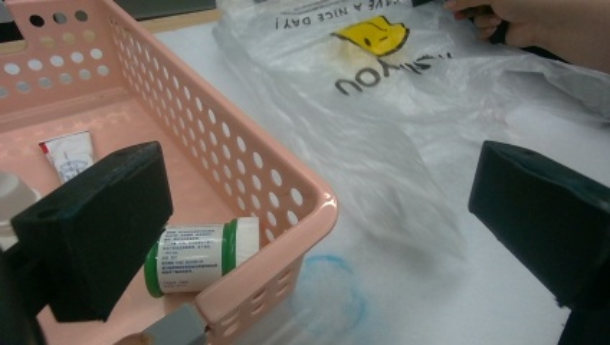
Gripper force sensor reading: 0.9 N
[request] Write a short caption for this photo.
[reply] A robot gripper's view of a workspace with household items and packaging on a white surface.
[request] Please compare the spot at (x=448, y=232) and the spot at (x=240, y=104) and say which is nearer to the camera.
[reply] The spot at (x=448, y=232) sits closer.
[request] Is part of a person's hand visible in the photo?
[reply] Yes, part of a hand can be seen at the top right.
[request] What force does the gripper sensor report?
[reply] 0.9 N
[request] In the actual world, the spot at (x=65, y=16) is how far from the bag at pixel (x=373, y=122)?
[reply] Roughly 27.6 centimeters.
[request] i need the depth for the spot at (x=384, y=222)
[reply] Its depth is about 22.5 centimeters.
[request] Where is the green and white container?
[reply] The green and white container is lying in the pink basket.
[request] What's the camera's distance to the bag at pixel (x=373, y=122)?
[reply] Estimated at 30.6 centimeters.
